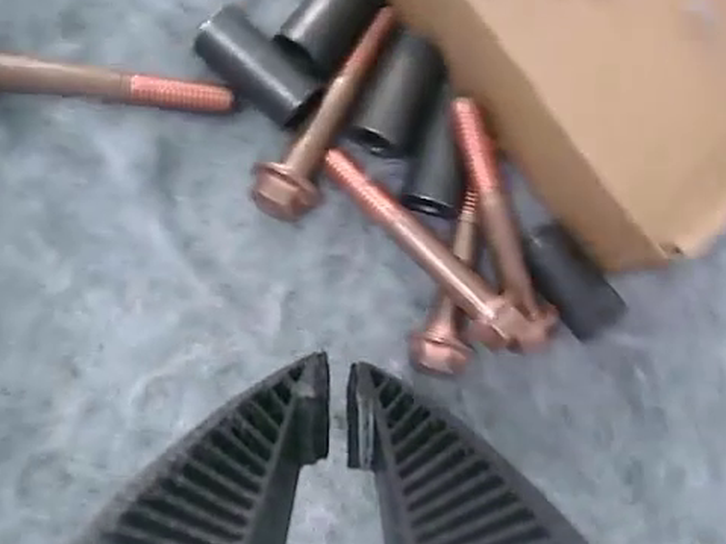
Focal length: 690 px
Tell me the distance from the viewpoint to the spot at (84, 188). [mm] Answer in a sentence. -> The spot at (84, 188) is at a depth of 191 mm.
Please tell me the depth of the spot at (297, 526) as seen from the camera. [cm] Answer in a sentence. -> Measured from the camera, the spot at (297, 526) is 19.2 cm away.
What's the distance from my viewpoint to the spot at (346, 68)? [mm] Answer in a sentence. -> Relative to the camera, the spot at (346, 68) sits at a depth of 204 mm.
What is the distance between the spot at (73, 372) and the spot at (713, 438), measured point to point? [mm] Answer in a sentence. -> The distance from the spot at (73, 372) to the spot at (713, 438) is 198 mm.
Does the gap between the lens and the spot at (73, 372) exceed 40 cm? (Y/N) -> N.
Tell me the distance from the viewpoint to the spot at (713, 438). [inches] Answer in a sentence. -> The spot at (713, 438) lies at roughly 8.8 in from the camera.
